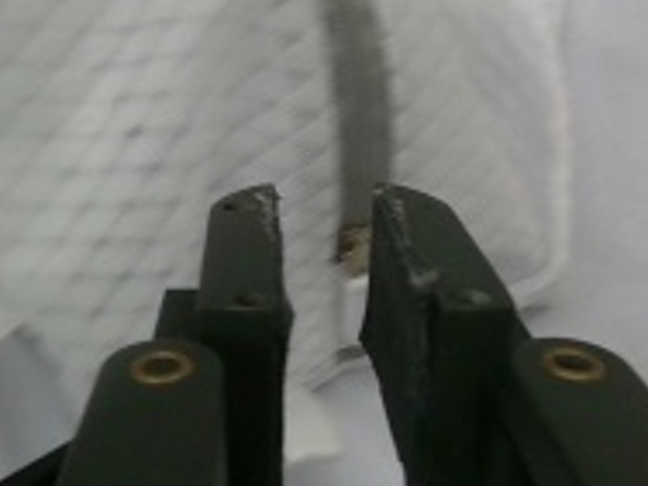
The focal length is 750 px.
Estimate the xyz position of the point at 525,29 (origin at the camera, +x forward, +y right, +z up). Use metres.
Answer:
(0.220, 0.058, 0.062)

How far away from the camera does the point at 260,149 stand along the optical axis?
0.132 metres

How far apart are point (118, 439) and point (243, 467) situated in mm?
20

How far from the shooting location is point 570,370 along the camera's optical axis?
7.2cm

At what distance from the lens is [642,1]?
0.218 m

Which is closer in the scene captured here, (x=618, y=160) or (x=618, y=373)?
(x=618, y=373)

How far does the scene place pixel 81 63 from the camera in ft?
0.452

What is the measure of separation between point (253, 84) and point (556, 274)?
0.308 ft

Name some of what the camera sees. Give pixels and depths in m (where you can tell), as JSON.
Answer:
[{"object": "mesh", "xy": [122, 74]}, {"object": "zipper", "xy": [346, 39], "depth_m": 0.131}]

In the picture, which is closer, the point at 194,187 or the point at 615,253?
the point at 194,187

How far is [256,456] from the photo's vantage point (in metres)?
0.077

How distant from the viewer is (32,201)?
135 millimetres

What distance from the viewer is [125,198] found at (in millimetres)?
131

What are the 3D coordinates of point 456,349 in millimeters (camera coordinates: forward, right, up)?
(77, 13, -11)

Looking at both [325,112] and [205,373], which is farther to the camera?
[325,112]

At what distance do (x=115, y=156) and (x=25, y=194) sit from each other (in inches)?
0.75

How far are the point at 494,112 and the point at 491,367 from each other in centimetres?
14.3

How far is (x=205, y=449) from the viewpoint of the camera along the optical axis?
60 mm
